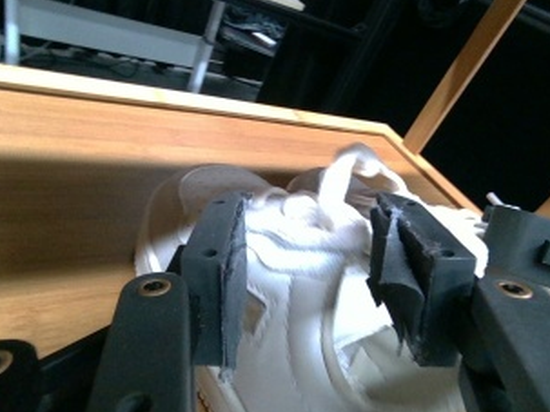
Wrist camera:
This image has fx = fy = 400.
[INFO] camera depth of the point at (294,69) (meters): 1.54
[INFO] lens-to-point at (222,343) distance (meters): 0.08
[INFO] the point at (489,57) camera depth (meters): 1.06
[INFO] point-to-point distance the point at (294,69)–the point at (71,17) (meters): 0.89
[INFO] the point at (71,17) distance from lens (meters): 1.52
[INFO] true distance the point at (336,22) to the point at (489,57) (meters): 0.56
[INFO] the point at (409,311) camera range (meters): 0.08
